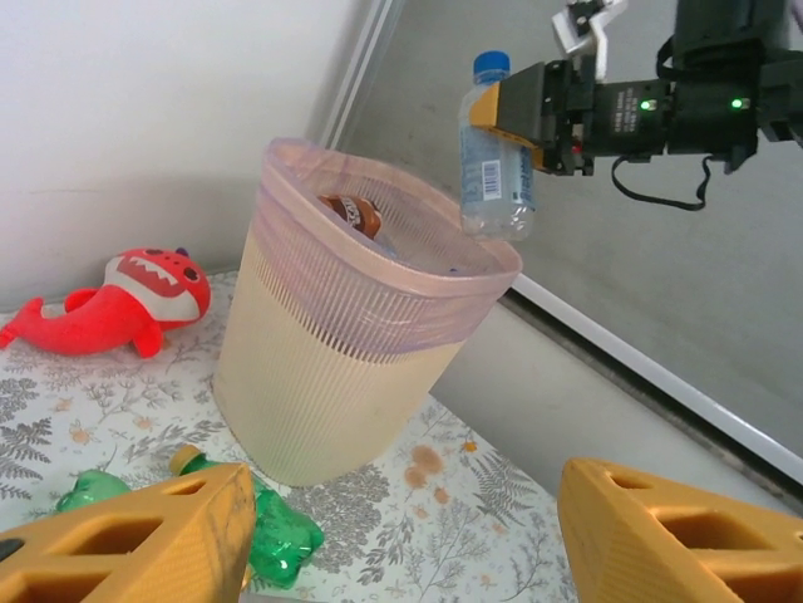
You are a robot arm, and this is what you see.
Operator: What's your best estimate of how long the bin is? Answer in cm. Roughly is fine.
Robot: 37 cm
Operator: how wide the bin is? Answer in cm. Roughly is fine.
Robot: 23 cm
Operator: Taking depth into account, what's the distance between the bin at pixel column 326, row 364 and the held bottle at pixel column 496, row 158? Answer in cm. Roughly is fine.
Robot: 23 cm
